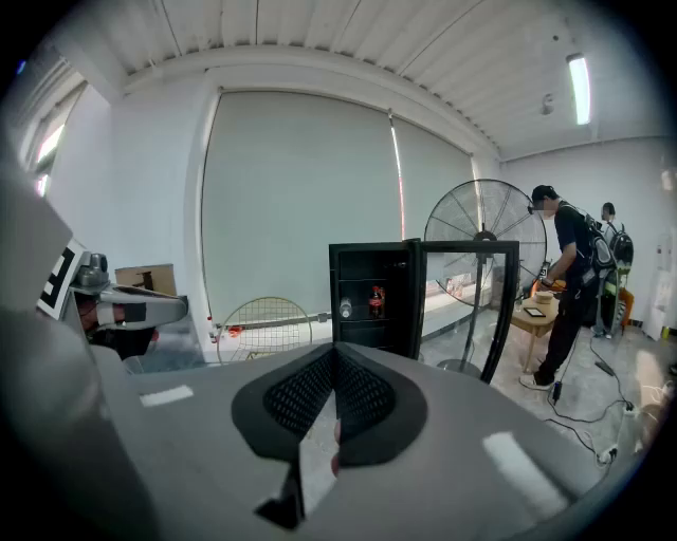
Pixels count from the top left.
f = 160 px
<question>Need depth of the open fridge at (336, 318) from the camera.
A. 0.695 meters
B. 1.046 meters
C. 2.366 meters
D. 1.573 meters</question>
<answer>A.</answer>
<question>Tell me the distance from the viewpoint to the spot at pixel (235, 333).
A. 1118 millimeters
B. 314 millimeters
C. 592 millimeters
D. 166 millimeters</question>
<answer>A.</answer>
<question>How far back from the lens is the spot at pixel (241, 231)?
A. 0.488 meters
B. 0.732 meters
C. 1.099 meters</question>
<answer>C.</answer>
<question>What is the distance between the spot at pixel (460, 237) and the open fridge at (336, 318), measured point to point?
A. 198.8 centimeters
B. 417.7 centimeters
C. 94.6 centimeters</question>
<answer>C.</answer>
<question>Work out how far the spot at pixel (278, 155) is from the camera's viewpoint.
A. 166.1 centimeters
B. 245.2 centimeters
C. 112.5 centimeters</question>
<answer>C.</answer>
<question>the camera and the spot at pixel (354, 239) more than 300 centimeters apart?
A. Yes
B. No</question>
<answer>B.</answer>
